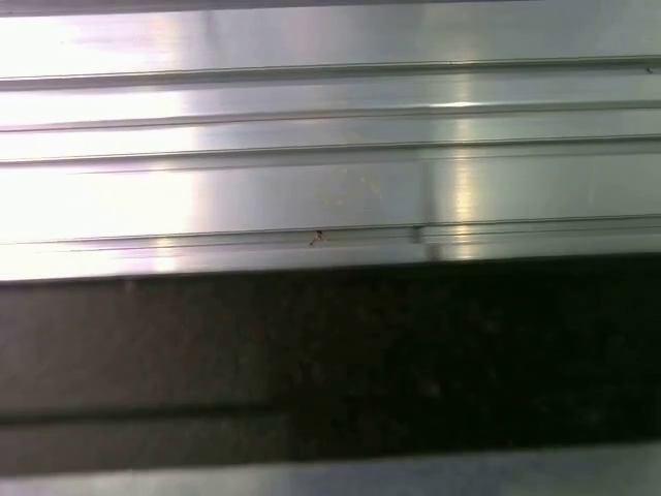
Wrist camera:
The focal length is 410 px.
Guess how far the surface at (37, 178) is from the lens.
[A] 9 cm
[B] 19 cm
B
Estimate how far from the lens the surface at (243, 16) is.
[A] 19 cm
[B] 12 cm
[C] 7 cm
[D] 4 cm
A
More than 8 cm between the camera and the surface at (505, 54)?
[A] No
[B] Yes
B
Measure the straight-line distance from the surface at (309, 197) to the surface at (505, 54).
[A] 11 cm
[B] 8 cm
A
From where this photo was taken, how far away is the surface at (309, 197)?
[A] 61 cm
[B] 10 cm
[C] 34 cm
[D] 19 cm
D
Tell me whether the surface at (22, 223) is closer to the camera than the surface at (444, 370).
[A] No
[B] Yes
A
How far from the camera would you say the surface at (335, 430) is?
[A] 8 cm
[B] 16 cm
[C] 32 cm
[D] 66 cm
B
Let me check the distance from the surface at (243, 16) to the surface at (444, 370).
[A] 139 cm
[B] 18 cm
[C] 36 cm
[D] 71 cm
B
